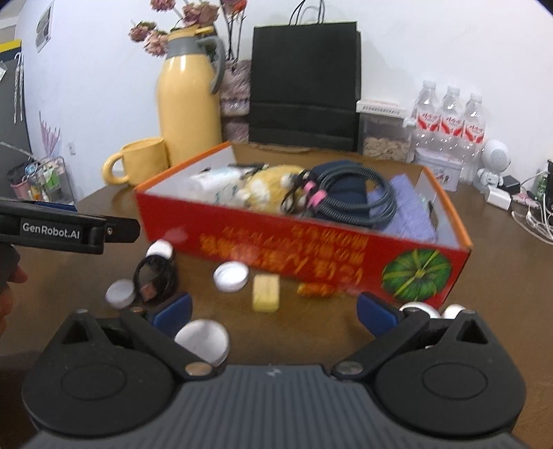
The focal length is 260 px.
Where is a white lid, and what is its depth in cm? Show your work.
Position in the image: (231, 275)
Opposite edges: (213, 276), (247, 276)
Apparent size = 247 − 213 = 34 px
Physical size ≈ 3.2 cm
Distance from the camera = focal length × physical size ÷ apparent size = 260 × 3.2 ÷ 34 = 24.5 cm
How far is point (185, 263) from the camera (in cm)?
25.7
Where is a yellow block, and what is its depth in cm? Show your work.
Position in the image: (265, 284)
Opposite edges: (253, 293), (279, 293)
Apparent size = 279 − 253 = 26 px
Physical size ≈ 2.2 cm
Distance from the camera = focal length × physical size ÷ apparent size = 260 × 2.2 ÷ 26 = 22.0 cm
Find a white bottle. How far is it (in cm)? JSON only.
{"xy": [475, 120], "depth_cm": 42.2}
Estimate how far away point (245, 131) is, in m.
0.62
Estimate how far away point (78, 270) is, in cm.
23.8
